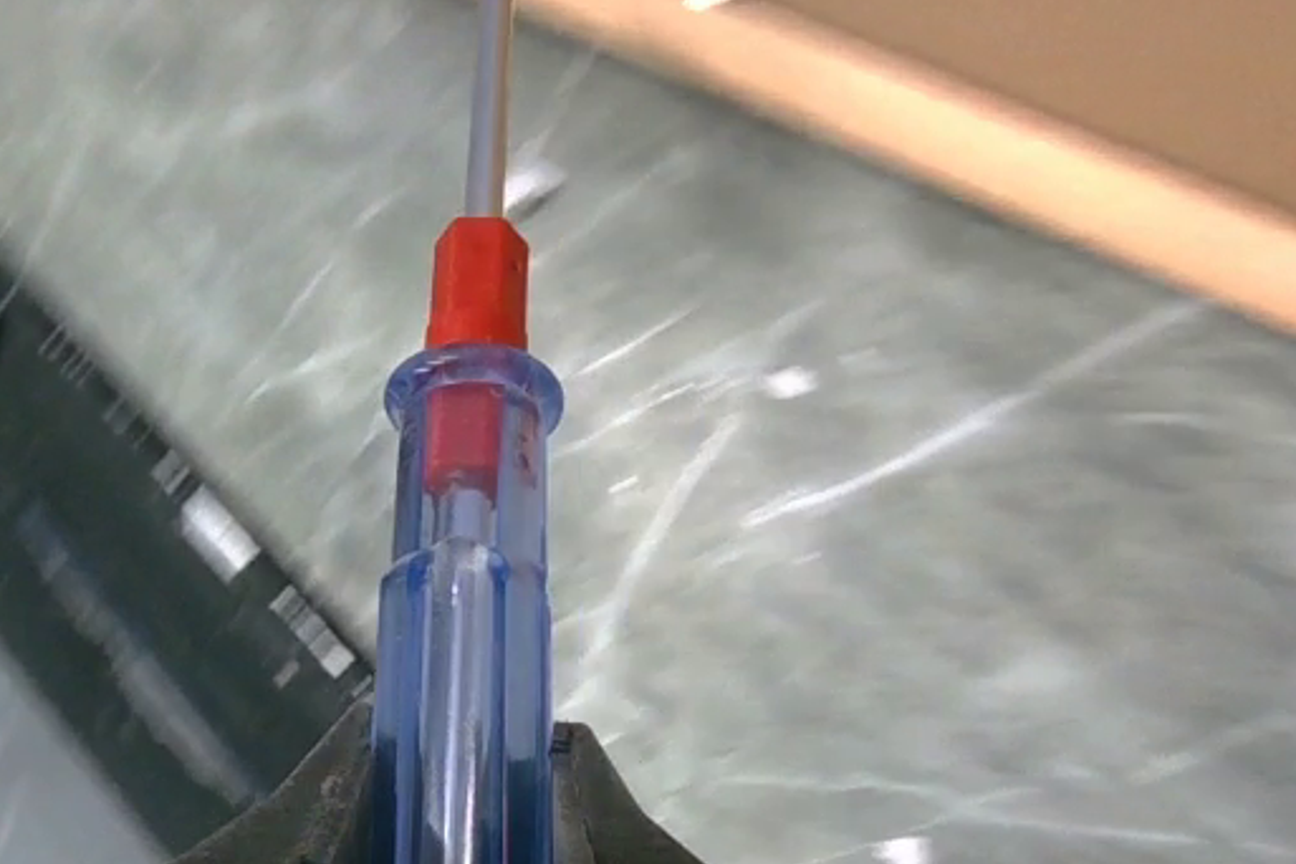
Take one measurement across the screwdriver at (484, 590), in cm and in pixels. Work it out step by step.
True span ≈ 2.0 cm
Edges: (382, 590), (546, 591)
Apparent span = sqrt((546 - 382)^2 + (591 - 590)^2) = 164 px
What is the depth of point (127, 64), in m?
0.323
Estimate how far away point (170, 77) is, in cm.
31.5
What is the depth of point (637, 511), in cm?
26.2
